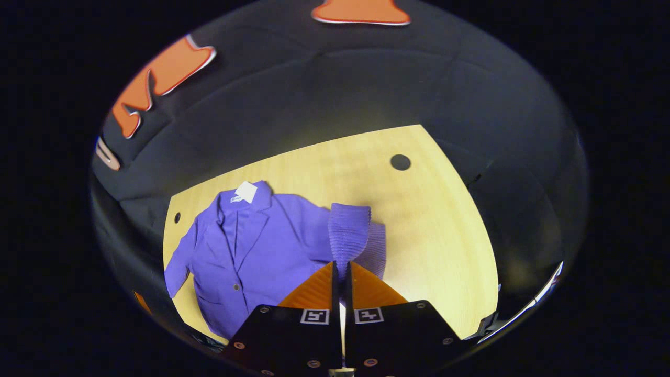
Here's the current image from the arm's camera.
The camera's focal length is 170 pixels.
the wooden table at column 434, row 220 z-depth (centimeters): 31
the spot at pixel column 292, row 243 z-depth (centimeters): 33
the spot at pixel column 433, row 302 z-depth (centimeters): 22
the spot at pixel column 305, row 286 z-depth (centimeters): 10
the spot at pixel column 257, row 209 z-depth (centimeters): 39
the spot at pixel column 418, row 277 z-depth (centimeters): 25
